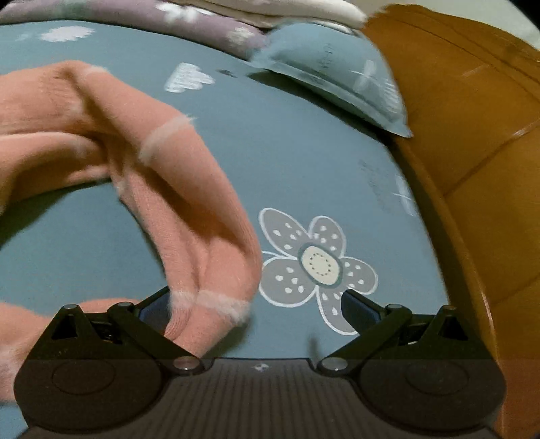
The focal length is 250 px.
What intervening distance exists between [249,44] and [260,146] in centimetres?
39.8

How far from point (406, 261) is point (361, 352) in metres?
0.324

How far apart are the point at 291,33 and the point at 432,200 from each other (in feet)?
1.617

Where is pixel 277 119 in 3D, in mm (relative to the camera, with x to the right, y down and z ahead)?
(26, -183, 382)

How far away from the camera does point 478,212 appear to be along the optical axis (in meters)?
0.358

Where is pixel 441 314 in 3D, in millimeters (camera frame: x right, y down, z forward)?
(66, 30, 73)

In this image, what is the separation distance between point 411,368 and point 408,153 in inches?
24.84

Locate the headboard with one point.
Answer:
(473, 118)

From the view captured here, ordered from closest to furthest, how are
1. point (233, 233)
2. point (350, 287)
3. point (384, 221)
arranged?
point (233, 233) → point (350, 287) → point (384, 221)

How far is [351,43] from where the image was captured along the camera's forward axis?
18.31 inches

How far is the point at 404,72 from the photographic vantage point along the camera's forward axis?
23.39 inches

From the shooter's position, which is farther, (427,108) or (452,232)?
(427,108)

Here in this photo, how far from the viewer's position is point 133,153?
0.468 feet

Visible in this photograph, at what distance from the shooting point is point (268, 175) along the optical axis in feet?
0.944

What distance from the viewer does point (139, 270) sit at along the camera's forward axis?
16.4 cm

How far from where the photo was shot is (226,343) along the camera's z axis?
16.3cm

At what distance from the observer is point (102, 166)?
0.180 metres

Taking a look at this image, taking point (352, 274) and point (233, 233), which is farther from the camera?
point (352, 274)
